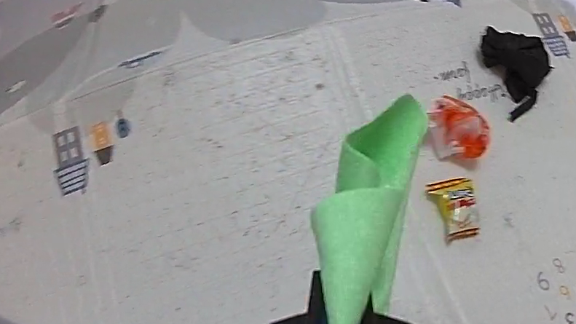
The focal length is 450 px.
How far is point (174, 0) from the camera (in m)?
0.82
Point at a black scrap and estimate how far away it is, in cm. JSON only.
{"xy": [517, 58], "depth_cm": 63.1}
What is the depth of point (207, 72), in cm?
66.6
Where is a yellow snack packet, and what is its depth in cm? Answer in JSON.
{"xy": [456, 207], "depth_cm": 54.6}
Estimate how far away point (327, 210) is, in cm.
12.6
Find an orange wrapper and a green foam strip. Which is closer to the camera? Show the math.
Orange wrapper: at (456, 127), depth ~ 57.7 cm
Green foam strip: at (373, 181), depth ~ 12.8 cm
Comparison: 12.8 < 57.7
Answer: green foam strip
